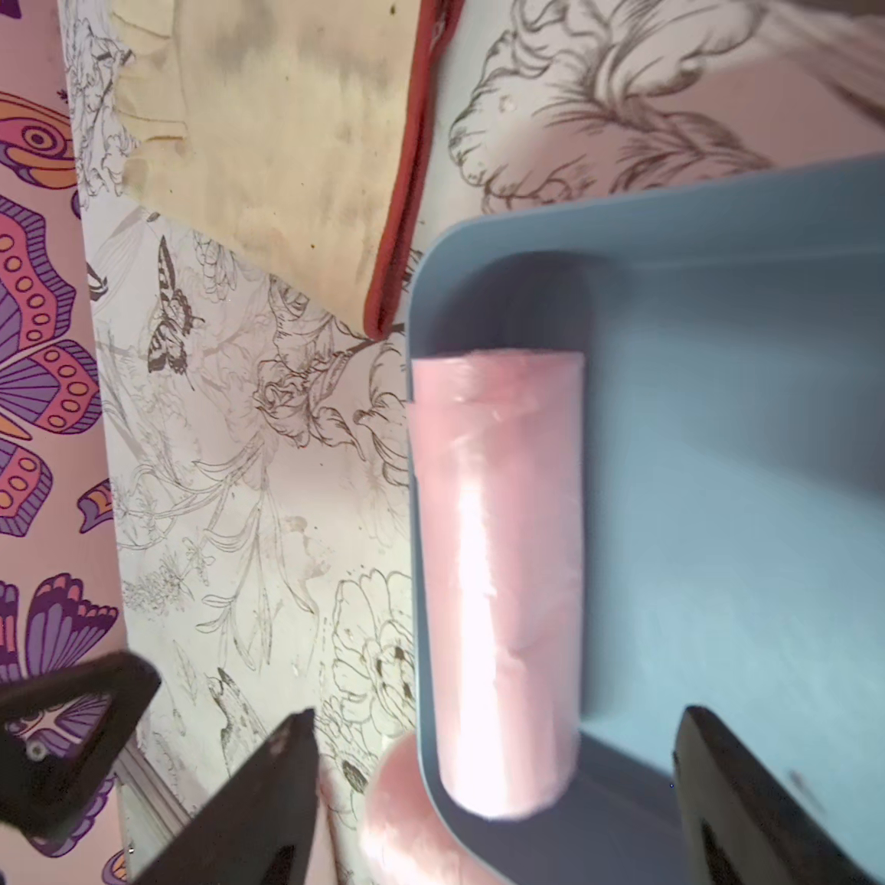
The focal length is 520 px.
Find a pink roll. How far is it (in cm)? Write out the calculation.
Location: (497, 403)
Edge pixels: (494, 818), (496, 351)
Size in the image = sqrt((496 - 494)^2 + (818 - 351)^2) = 467 px
True size ≈ 12.9 cm
Distance from the camera = focal length * true size / size in the image = 520 * 12.9 / 467 = 14.4 cm
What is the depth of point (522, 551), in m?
0.14
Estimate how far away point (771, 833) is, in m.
0.07
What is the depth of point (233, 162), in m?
0.24
